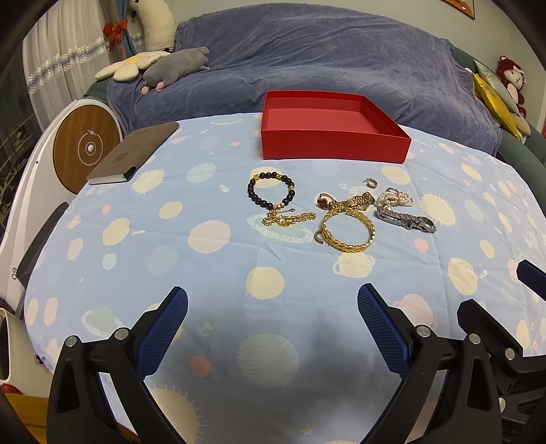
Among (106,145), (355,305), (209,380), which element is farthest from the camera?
(106,145)

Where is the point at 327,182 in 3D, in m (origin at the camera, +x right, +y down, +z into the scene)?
(0.071, -0.064, 0.272)

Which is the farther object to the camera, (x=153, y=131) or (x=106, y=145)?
(x=106, y=145)

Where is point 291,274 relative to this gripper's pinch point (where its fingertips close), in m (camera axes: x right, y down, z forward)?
(0.016, 0.006, 0.062)

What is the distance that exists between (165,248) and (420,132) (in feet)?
1.894

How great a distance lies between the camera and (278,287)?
7.26 inches

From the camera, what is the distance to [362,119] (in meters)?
0.413

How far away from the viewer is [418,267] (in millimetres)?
185

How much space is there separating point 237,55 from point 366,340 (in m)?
1.440

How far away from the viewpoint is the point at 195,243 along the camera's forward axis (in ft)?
0.719

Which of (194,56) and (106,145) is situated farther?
(194,56)

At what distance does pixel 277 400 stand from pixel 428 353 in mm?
123

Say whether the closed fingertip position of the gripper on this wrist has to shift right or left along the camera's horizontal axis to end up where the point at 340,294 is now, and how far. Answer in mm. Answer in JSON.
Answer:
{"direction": "right", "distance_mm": 59}

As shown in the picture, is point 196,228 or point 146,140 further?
point 146,140

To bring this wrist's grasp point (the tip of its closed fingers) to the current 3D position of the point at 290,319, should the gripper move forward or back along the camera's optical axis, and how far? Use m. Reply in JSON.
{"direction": "forward", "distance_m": 0.035}

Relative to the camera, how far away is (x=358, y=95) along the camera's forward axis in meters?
0.410

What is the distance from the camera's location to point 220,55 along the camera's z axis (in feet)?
3.250

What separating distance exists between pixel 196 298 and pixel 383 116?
0.446 metres

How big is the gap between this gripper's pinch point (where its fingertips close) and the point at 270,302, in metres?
0.053

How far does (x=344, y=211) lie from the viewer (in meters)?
0.238

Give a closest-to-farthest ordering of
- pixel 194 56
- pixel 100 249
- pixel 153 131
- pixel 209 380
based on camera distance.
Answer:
1. pixel 209 380
2. pixel 100 249
3. pixel 153 131
4. pixel 194 56

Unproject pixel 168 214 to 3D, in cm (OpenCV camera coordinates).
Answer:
(-13.7, -2.0, 25.0)

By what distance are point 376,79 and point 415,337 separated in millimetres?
1094

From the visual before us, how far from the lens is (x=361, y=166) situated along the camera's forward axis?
0.295 metres

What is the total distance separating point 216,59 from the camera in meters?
1.001

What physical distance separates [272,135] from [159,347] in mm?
280

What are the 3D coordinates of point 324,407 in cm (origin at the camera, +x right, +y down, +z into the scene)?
(3.8, 13.5, 11.6)
